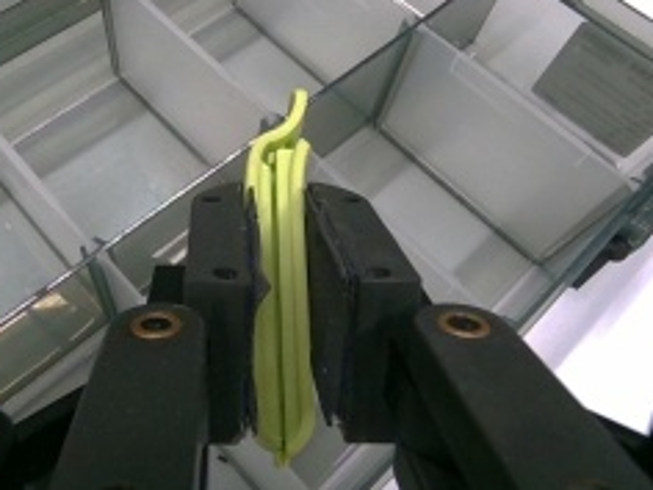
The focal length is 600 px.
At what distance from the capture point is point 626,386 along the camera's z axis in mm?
166

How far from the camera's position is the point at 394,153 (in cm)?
18.2

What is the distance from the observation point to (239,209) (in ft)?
0.307

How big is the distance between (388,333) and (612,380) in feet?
0.358

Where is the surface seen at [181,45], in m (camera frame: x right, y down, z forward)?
(-0.034, -0.047, 0.137)

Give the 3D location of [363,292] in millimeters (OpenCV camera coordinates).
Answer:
(4, 6, 78)

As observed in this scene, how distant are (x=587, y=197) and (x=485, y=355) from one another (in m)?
0.092

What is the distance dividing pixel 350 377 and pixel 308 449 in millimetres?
67

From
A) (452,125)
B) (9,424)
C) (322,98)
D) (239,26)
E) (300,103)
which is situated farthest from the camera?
(239,26)

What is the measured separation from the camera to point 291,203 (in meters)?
0.096

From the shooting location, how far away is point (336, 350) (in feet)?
0.273

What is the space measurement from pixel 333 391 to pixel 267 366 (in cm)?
1.1

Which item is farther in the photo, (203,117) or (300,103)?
(203,117)

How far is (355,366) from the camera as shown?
8.1cm

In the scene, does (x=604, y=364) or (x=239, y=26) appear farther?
(x=239, y=26)

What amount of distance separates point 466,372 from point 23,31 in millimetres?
130

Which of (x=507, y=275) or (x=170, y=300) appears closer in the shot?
(x=170, y=300)

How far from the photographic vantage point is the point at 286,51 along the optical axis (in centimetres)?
19.2

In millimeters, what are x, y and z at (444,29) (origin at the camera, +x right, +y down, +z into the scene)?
(31, -58, 168)

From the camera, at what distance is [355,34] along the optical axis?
16.6cm

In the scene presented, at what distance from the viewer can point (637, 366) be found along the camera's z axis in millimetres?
169

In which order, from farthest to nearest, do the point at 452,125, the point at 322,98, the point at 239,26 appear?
the point at 239,26 > the point at 452,125 > the point at 322,98

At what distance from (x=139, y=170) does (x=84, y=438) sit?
121 millimetres
